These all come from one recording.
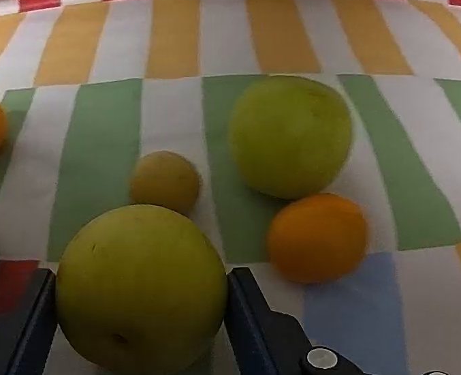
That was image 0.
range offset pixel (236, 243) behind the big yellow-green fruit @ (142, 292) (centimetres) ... 6.5
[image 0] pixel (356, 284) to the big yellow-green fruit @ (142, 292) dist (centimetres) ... 8.9
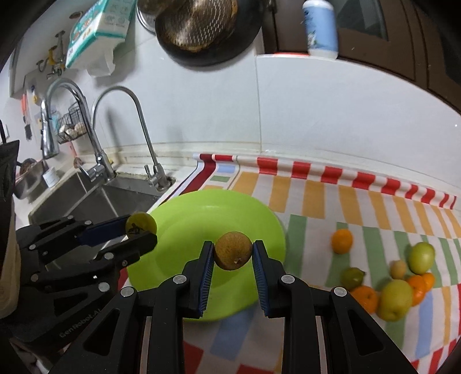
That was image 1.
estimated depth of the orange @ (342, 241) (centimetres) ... 19.4
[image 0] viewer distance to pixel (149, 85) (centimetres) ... 22.5
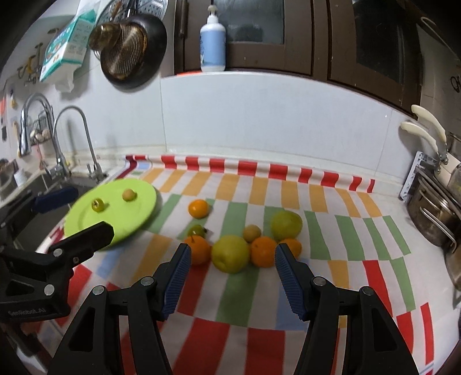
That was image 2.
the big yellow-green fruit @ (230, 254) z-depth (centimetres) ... 20.4
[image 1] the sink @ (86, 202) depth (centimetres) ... 42.6
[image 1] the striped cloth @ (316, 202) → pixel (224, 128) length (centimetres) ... 24.5
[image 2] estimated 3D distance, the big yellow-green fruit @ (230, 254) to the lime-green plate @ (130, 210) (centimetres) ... 23.1
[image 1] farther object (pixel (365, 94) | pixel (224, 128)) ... pixel (224, 128)
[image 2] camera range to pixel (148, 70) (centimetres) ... 31.4
